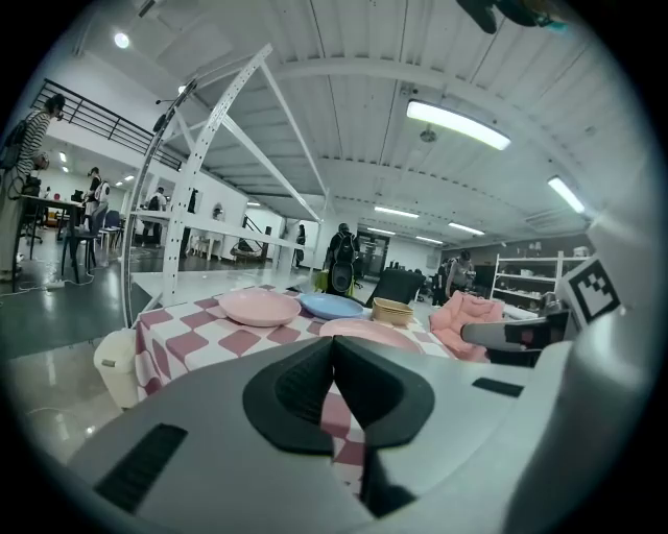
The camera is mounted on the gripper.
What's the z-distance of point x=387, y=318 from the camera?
approx. 57cm
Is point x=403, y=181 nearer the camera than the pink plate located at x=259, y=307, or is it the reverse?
the pink plate located at x=259, y=307
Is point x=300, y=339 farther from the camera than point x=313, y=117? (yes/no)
no
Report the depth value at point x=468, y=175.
approx. 210cm
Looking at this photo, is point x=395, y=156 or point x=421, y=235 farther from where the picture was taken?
point x=421, y=235
